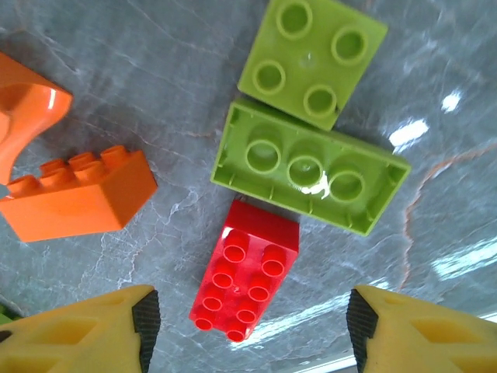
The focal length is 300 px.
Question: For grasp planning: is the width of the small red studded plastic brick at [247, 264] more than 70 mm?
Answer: No.

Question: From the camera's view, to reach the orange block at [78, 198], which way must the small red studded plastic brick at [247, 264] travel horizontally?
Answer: left

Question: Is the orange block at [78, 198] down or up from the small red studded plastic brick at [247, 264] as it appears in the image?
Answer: up

